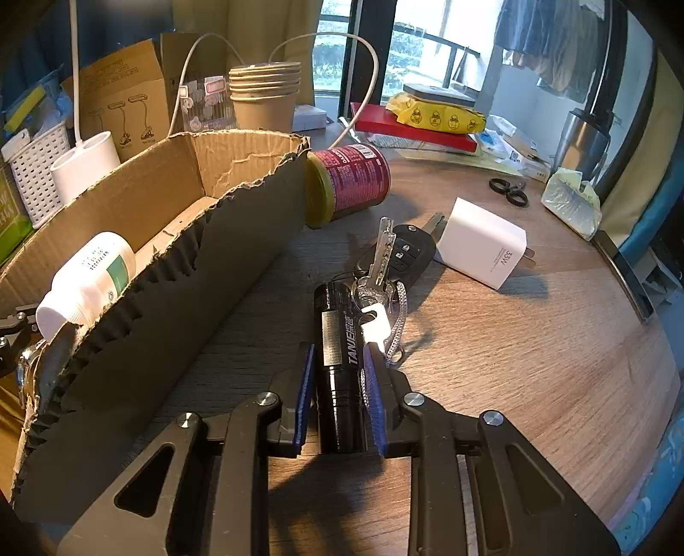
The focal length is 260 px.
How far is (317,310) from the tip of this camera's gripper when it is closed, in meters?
0.024

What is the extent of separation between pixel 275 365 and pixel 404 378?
2.65 inches

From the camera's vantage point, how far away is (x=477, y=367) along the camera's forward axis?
0.132m

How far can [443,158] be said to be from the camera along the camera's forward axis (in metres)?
0.305

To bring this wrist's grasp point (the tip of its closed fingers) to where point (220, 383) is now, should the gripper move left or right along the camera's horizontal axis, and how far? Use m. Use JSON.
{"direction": "left", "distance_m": 0.060}

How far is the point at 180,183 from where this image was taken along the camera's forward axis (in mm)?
185

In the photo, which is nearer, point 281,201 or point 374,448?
point 374,448

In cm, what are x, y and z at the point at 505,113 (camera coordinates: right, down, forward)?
(139.5, -138.7, 153.4)

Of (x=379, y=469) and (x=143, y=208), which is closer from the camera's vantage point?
(x=379, y=469)

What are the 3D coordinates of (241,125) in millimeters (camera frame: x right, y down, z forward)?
(-97, -156, 222)

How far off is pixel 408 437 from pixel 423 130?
0.351 metres

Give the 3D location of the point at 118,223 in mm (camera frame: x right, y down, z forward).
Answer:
(-164, -42, 143)

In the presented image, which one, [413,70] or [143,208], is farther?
[413,70]

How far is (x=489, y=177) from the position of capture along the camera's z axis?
0.985ft

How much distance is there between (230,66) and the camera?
0.904 feet

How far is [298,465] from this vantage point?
0.312 feet

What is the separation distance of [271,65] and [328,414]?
0.264 metres

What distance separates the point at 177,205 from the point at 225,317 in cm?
12.4

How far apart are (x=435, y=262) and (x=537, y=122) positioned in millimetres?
2496

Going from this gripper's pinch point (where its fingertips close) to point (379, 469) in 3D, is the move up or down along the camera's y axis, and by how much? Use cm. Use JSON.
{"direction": "down", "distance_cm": 5.0}

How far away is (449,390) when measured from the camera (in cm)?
12.3

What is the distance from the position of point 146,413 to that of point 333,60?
2.352 meters

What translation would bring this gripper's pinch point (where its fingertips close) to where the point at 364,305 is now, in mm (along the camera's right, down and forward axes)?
(13, -23, 11)

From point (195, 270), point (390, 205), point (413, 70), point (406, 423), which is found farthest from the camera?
point (413, 70)

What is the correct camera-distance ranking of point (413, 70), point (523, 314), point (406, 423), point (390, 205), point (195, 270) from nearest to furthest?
point (406, 423), point (195, 270), point (523, 314), point (390, 205), point (413, 70)

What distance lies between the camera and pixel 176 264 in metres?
0.082

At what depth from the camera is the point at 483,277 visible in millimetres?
167
